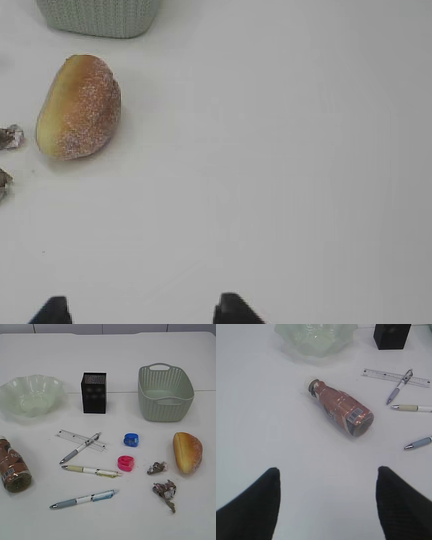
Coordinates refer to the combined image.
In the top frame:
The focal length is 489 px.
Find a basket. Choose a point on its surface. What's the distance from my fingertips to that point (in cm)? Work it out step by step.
Where the fingertips would meet: at (140, 309), depth ~ 12.1 cm
Basket: at (98, 8), depth ~ 51.1 cm
Ahead = object depth - fingertip depth = 51.1 - 12.1 = 39.0 cm
Right of the fingertips ~ -4.7 cm
Down from the fingertips ~ -23.1 cm
Straight-line distance = sqrt(ahead**2 + right**2 + down**2) = sqrt(39.0**2 + (-4.7)**2 + (-23.1)**2) = 45.6 cm
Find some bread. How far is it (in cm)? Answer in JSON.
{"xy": [80, 106], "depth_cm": 40.3}
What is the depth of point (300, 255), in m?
0.388
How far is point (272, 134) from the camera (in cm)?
46.9
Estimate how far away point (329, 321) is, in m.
0.354
